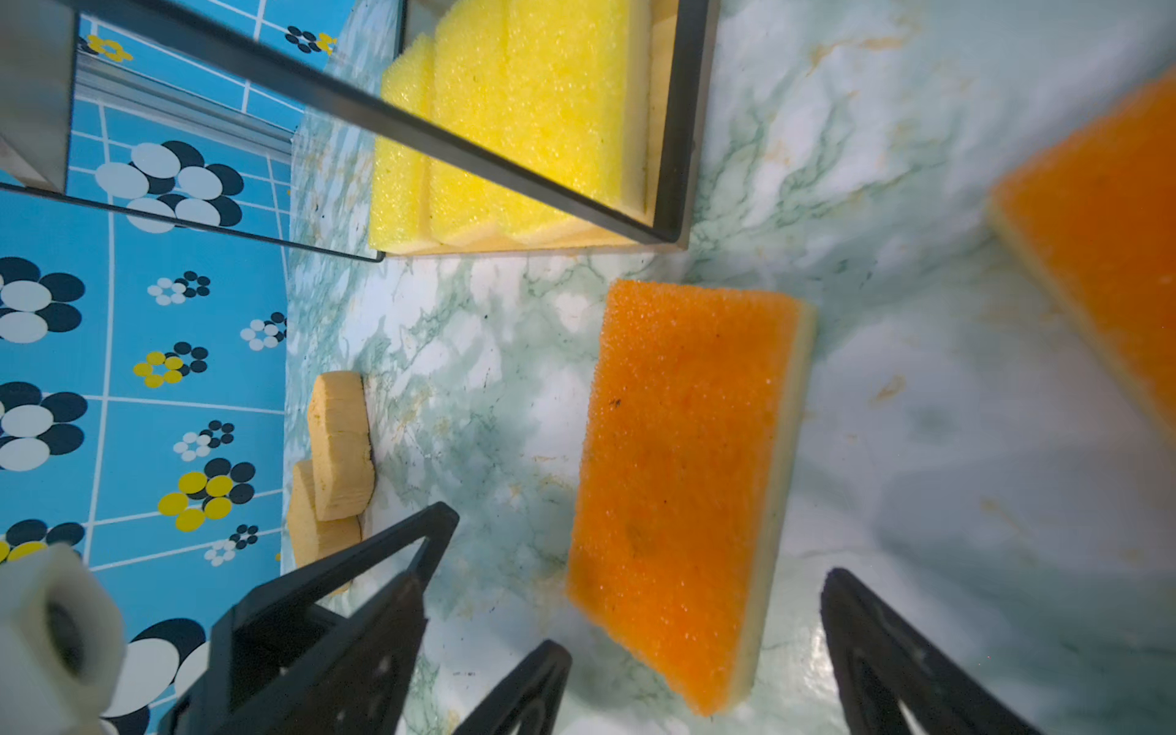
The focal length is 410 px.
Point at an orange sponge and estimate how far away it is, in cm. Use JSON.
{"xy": [696, 404], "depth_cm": 12.3}
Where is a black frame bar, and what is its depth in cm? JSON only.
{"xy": [291, 78], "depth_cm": 6.6}
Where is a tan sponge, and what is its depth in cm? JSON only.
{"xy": [337, 414], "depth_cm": 35.3}
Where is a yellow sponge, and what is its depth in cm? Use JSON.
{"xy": [398, 231], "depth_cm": 25.3}
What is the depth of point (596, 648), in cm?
17.5
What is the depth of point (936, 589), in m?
0.101
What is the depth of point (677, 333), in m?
0.129
